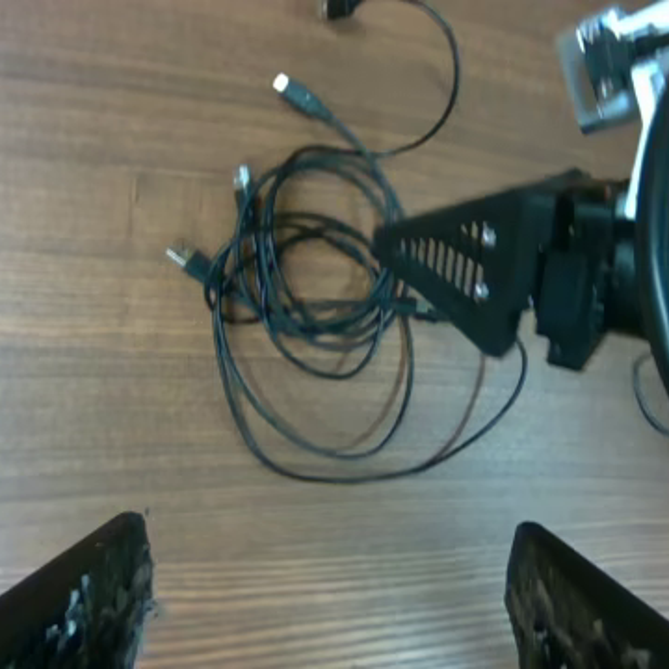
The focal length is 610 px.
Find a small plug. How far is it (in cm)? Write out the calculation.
Pixel: (292, 91)
Edge pixels: (275, 78), (330, 120)
Span in the image = √((330 − 275)² + (120 − 78)²) = 69 px
Actual span ≈ 4.2 cm
Depth = focal length × actual span / span in the image = 610 × 4.2 / 69 = 37.1 cm
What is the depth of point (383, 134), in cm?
40.3
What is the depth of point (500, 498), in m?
0.429
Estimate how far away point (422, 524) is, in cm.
40.5
